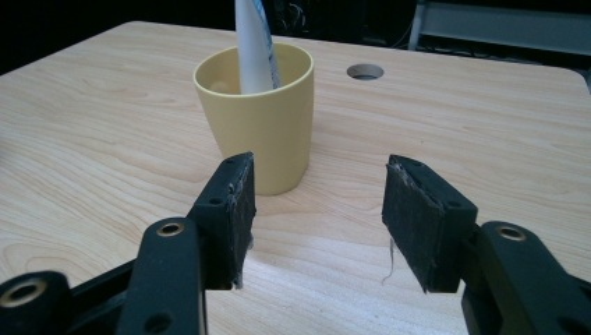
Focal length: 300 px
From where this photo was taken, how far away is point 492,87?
~14.2 in

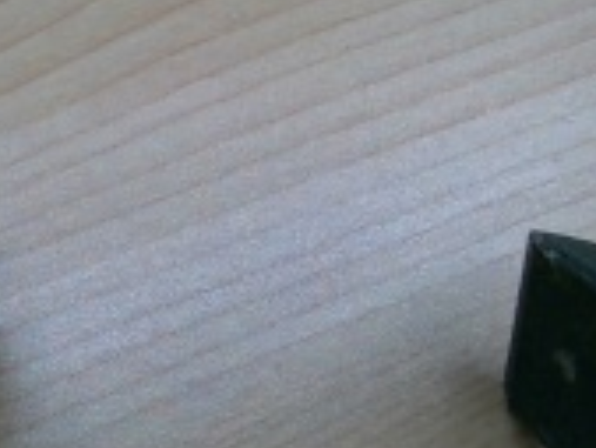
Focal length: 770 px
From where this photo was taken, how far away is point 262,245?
~4.8 in

